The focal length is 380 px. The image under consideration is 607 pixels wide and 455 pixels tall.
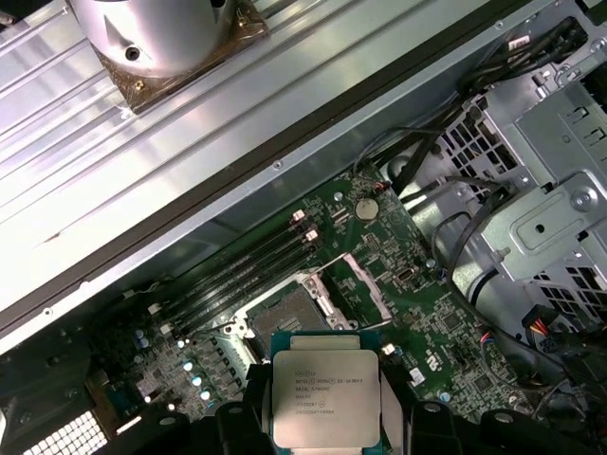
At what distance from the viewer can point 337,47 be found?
1.225 feet

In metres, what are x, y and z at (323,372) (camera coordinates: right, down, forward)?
(0.008, 0.054, 0.145)

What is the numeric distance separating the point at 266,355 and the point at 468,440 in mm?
244

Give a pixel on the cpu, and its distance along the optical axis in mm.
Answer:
[325, 398], 144 mm

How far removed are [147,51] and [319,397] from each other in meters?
0.333

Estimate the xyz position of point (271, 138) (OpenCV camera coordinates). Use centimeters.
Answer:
(-1.6, -4.8, 19.2)

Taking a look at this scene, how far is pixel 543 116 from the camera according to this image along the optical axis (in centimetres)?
25.7

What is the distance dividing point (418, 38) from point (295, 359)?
13.82 inches

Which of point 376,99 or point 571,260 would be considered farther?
point 571,260

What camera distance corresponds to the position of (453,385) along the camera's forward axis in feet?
1.056

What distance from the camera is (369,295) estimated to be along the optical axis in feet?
1.082

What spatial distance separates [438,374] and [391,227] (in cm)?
13.4

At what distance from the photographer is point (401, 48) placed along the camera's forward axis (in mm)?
370

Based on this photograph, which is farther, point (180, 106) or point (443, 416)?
point (180, 106)

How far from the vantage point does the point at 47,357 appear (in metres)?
0.247

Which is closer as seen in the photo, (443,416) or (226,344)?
(443,416)

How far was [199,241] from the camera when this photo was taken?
0.914 ft

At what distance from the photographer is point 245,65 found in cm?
37.6
